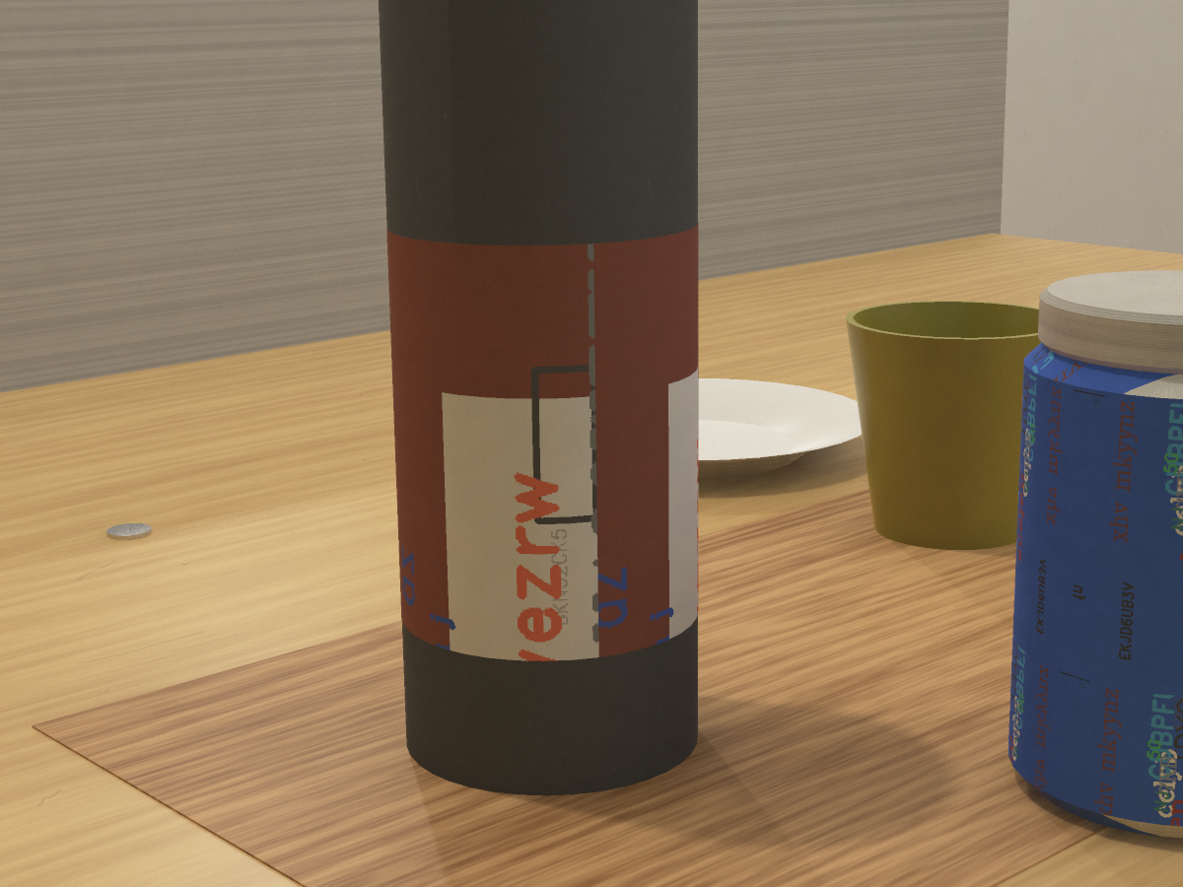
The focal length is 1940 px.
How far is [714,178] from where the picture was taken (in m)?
1.438

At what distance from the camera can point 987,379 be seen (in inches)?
29.17

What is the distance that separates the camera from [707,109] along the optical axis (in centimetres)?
142.1

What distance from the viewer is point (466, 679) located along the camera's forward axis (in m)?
0.543

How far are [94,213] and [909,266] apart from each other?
658mm

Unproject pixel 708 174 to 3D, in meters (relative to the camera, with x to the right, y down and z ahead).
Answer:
(0.086, -0.198, 1.433)

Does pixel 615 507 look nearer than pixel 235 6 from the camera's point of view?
Yes

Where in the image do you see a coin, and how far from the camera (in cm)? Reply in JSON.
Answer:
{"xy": [129, 531], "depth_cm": 80.4}

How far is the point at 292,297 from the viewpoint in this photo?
1.206 meters

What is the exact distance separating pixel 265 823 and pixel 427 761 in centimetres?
5.4

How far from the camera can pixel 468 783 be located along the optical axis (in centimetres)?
55.1

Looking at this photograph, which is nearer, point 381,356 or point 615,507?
point 615,507

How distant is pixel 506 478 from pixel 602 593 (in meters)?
0.042

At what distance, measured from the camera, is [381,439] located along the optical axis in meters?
0.967

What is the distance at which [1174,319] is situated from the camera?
1.579 ft

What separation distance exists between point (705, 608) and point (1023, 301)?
0.704 meters

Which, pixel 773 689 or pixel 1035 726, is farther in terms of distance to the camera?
pixel 773 689

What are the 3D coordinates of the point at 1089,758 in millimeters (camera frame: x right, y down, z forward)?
(132, 83, 513)
